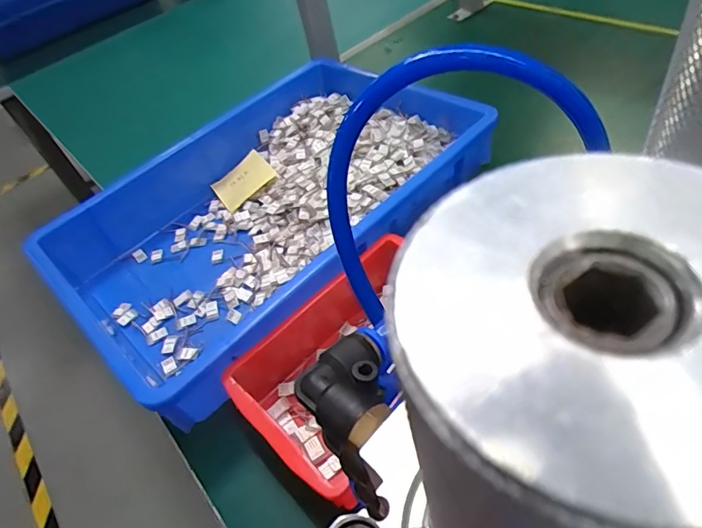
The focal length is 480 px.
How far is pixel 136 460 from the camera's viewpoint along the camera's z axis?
1.30 meters

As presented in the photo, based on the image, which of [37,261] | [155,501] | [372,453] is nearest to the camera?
[372,453]

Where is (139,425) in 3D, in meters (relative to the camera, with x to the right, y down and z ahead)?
(-0.587, 0.448, 1.327)

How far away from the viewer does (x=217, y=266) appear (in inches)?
20.69

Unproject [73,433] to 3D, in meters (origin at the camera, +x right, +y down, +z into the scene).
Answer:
(-0.768, 0.467, 1.324)

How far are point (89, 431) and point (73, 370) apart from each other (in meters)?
0.21

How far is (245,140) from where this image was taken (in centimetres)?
62.9

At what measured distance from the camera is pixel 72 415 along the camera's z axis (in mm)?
1341

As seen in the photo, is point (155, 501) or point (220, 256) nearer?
point (220, 256)

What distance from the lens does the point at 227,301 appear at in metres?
0.49

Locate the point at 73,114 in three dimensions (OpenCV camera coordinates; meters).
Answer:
(-0.743, -0.399, 1.280)

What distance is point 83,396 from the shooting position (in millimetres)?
1358

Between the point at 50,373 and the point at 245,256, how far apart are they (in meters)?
1.26

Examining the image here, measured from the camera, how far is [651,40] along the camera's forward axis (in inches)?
29.86

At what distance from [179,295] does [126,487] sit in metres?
1.06

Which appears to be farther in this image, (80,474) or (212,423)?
(80,474)

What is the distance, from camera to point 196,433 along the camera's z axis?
0.40 meters

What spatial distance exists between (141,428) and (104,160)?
32.22 inches

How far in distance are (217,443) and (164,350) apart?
0.12 meters

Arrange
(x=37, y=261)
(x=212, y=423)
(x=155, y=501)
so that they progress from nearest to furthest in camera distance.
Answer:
(x=212, y=423)
(x=37, y=261)
(x=155, y=501)

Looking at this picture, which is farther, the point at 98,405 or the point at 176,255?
the point at 98,405

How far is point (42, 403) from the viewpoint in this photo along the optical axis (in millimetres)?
1363

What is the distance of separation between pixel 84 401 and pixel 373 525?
1512 millimetres
